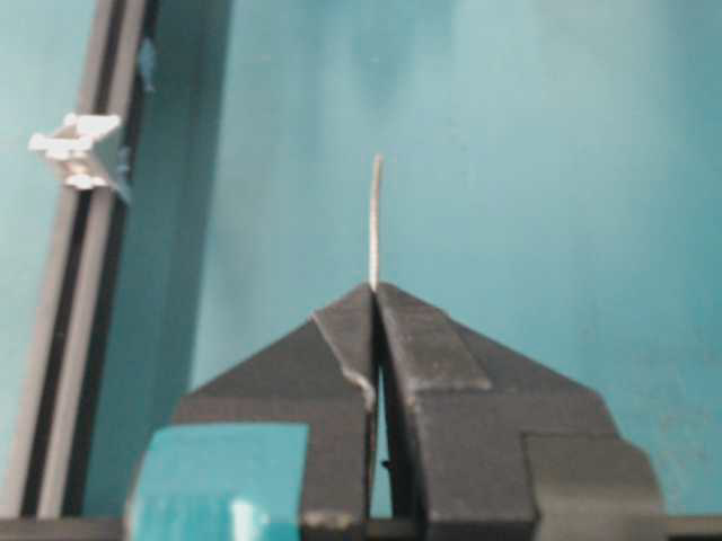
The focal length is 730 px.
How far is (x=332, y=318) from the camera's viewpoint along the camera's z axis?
0.12 metres

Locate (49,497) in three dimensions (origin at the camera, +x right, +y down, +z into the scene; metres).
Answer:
(-0.093, 0.066, 0.223)

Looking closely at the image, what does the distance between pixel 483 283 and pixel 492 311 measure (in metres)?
0.01

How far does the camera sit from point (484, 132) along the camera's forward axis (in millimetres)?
322

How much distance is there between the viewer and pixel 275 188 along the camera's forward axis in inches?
12.18

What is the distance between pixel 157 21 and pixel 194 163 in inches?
3.03

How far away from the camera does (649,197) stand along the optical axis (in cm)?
31.3

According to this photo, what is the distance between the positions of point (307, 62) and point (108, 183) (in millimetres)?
115

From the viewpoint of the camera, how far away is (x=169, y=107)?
1.055ft

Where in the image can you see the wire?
(375, 220)

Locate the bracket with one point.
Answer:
(79, 150)

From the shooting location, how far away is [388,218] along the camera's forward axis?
30.6 centimetres

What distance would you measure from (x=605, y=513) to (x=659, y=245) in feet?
0.86

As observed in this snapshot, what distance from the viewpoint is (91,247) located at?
10.16 inches

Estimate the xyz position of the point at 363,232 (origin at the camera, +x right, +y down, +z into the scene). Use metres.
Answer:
(0.003, -0.020, 0.304)

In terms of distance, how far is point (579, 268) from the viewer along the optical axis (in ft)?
0.99

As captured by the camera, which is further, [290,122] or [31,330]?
[290,122]

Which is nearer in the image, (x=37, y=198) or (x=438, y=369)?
(x=438, y=369)
